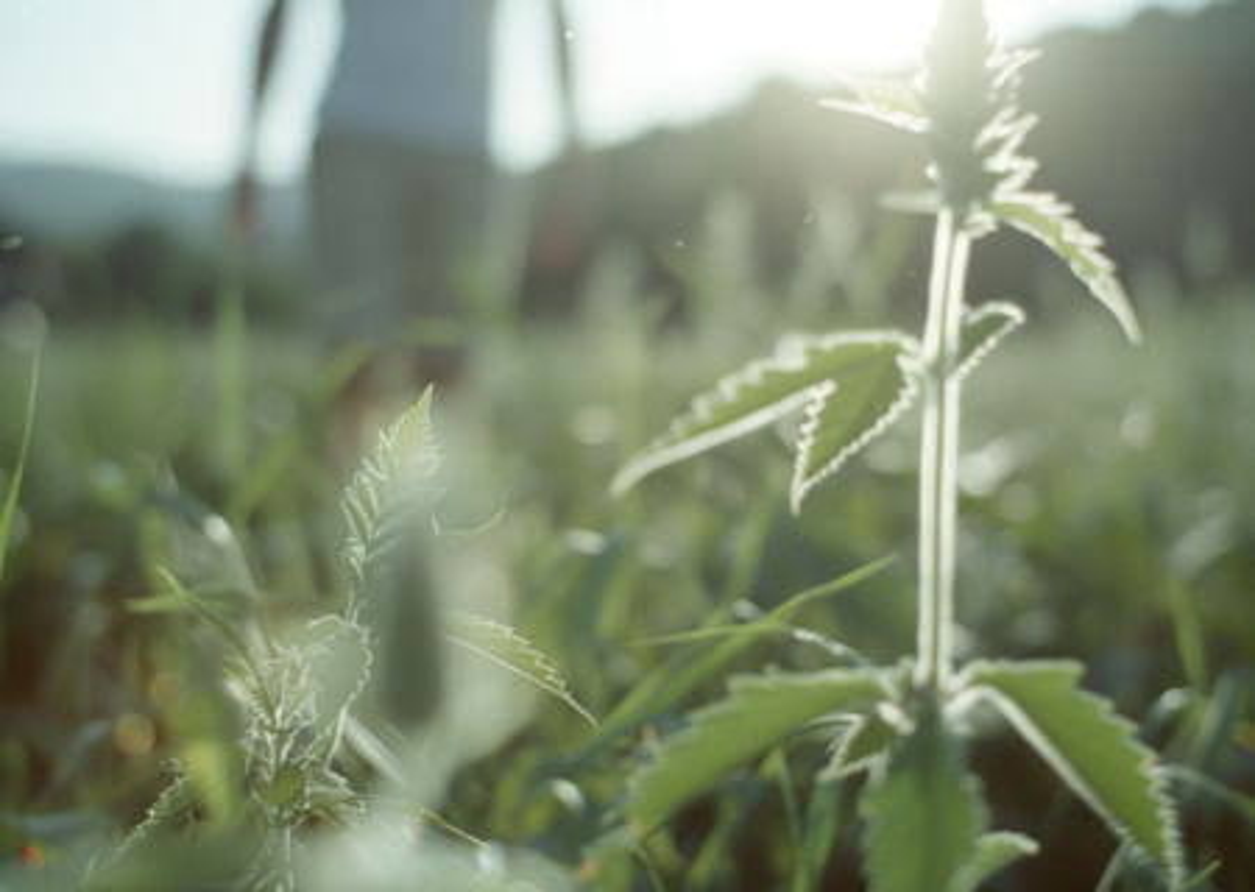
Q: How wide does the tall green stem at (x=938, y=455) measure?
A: approximately 0.8 cm
